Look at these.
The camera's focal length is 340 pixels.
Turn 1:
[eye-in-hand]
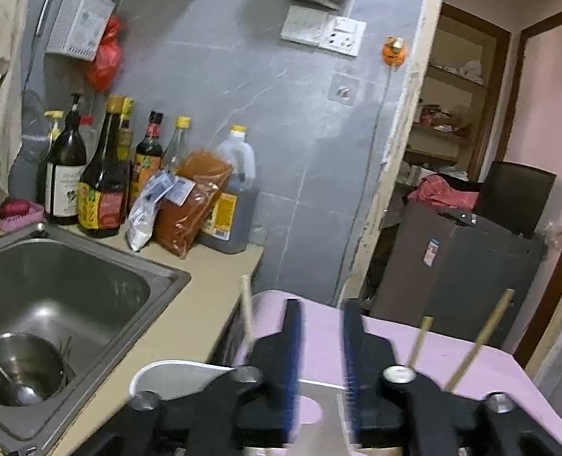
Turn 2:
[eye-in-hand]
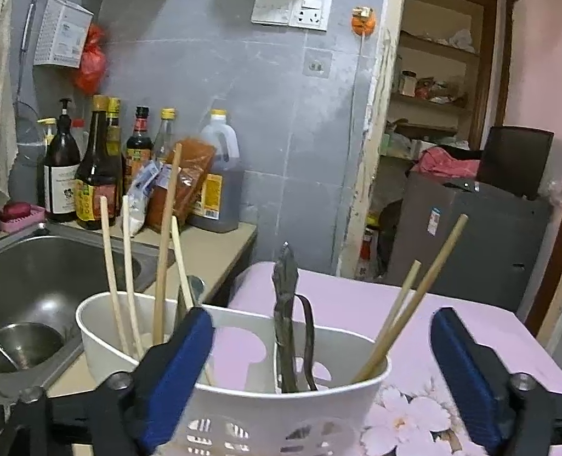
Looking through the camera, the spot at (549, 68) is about 1.0 metres away.
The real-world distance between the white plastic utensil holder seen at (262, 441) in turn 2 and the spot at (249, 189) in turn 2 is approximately 0.6 metres.
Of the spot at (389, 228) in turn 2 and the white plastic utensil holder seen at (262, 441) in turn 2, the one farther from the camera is the spot at (389, 228) in turn 2.
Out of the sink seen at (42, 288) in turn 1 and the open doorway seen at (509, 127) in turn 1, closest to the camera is the sink.
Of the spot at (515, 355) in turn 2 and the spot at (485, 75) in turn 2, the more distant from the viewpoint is the spot at (485, 75) in turn 2.
